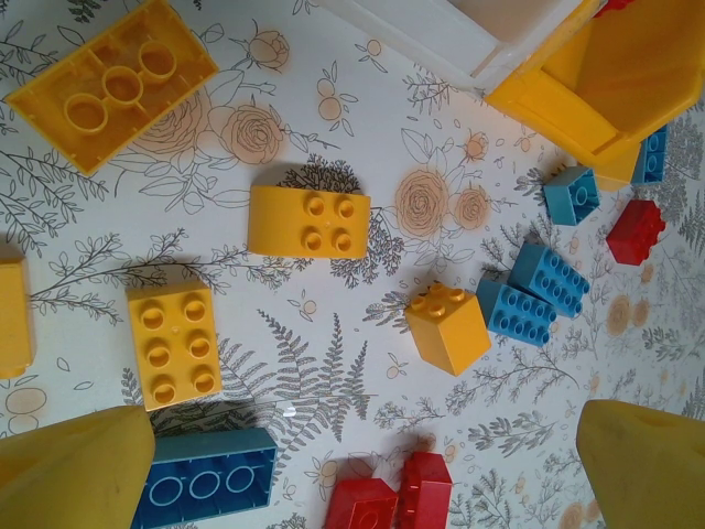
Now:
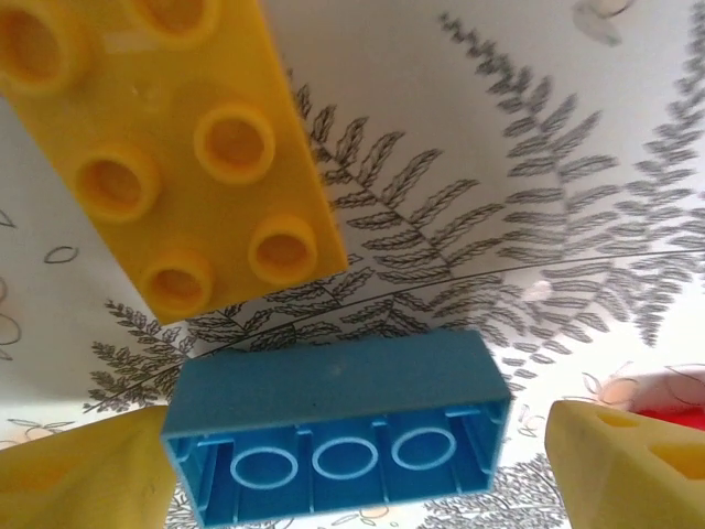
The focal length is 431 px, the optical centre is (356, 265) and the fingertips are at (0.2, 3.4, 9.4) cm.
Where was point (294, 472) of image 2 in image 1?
[179, 493]
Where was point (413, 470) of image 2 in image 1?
[234, 492]
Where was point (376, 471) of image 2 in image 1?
[215, 498]
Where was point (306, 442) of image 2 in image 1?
[189, 474]
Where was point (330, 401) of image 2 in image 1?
[203, 451]
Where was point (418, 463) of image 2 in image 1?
[236, 488]
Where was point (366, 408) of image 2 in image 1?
[219, 452]
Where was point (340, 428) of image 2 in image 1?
[206, 465]
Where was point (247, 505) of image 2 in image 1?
[150, 519]
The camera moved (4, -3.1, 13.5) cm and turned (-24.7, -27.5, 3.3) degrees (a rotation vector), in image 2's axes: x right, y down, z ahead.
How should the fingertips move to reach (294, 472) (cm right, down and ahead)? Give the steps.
In image 1: (179, 493)
Lens distortion: small
Without the rotation = (179, 493) rotated by (24.7, 27.5, -3.3) degrees = (411, 282)
Disparity in y = 282 - 472 = -190 px
Pixels from centre = 282 - 265 = 17 px
Depth = (focal length × move down - pixels from centre × move ahead) / disparity = (431 × (-3.1) - 17 × 13.5) / (-190) = (-1336.1 - 229.5) / (-190) = -1565.6 / (-190) = 8.2 cm
Right of the camera = (x - centre x) × depth / focal length = (294 - 356) × 8.2 / 431 = -1.2 cm
Down from the camera = (y - centre y) × depth / focal length = (472 - 265) × 8.2 / 431 = 3.9 cm
From the fingertips = (right, down, depth) - fingertips = (-1.2, 3.9, 8.2) - (0.2, 3.4, 9.4) = (-1.4, 0.5, -1.2) cm
If I closed now, would that point be between the fingertips? yes
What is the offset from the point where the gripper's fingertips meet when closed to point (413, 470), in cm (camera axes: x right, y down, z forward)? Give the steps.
In image 1: (234, 492)
Lens distortion: small
Without the rotation = (234, 492) rotated by (24.7, 27.5, -3.3) degrees = (457, 284)
Disparity in y = 284 - 470 = -186 px
Pixels from centre = 284 - 265 = 19 px
Depth = (focal length × move down - pixels from centre × move ahead) / disparity = (431 × (-3.1) - 19 × 13.5) / (-186) = (-1336.1 - 256.5) / (-186) = -1592.6 / (-186) = 8.6 cm
Right of the camera = (x - centre x) × depth / focal length = (413 - 356) × 8.6 / 431 = 1.1 cm
Down from the camera = (y - centre y) × depth / focal length = (470 - 265) × 8.6 / 431 = 4.1 cm
From the fingertips = (right, down, depth) - fingertips = (1.1, 4.1, 8.6) - (0.2, 3.4, 9.4) = (0.9, 0.7, -0.8) cm
If I closed now, would that point be between the fingertips? yes
